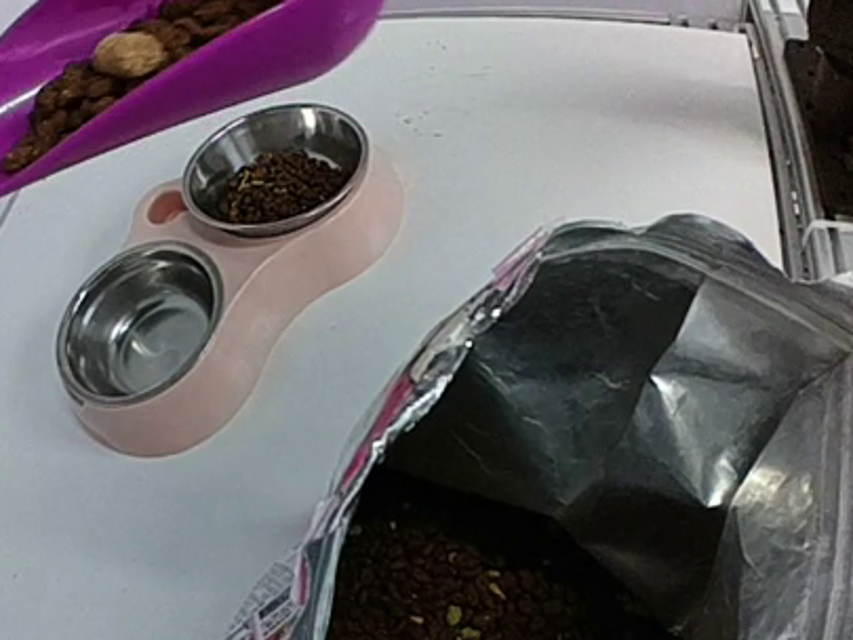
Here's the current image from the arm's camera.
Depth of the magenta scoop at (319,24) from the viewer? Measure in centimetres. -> about 12.6 cm
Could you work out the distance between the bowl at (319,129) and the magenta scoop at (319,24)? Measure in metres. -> about 0.422 m
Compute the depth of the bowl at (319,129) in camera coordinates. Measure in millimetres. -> about 522 mm
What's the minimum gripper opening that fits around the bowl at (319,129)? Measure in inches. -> about 5.5 in
